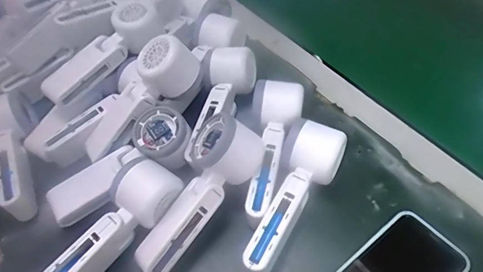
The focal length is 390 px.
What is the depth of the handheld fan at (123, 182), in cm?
42.3
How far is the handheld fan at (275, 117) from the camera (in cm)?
40.3
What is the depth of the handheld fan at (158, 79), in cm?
43.9
